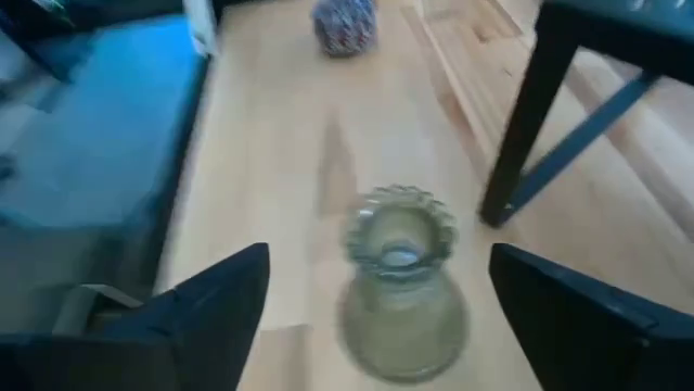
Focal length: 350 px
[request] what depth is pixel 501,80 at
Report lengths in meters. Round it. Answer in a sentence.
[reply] From where the picture was taken, pixel 501,80 is about 0.31 meters away.
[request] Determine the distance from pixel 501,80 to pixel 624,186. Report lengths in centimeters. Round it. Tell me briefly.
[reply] Straight-line distance, pixel 501,80 to pixel 624,186: 13 centimeters.
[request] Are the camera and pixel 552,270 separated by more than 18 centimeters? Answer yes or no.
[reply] no
